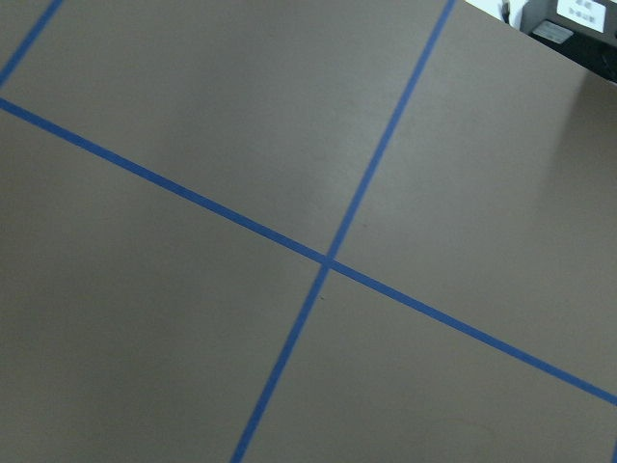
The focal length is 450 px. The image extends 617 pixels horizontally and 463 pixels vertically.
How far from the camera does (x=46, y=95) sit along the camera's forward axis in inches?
16.77

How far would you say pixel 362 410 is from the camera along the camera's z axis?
461 mm

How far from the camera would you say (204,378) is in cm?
43.3

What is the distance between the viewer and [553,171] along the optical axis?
0.529 meters

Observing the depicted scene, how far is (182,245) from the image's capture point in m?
0.439

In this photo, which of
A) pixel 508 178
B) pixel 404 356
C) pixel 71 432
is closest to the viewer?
pixel 71 432

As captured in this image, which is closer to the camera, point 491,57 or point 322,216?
point 322,216

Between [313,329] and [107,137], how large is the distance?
279mm

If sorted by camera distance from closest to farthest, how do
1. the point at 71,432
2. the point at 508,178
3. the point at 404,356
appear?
1. the point at 71,432
2. the point at 404,356
3. the point at 508,178

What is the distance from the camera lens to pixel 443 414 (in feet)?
1.567

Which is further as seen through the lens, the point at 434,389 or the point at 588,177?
the point at 588,177

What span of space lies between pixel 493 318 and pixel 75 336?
0.430 meters

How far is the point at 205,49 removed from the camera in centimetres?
46.0

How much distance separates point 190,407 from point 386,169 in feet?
1.031

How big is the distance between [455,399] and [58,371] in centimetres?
39.8

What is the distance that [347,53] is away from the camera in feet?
1.608

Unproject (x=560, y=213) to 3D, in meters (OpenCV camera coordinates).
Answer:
(0.296, -0.019, 0.526)

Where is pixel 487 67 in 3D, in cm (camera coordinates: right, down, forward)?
(20.9, -19.1, 52.3)

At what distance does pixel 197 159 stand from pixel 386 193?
202mm

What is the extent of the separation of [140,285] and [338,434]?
0.248m

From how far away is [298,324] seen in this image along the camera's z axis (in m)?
0.455

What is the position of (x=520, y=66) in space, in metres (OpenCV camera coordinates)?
(0.252, -0.196, 0.532)

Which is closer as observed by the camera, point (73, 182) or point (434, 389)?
point (73, 182)
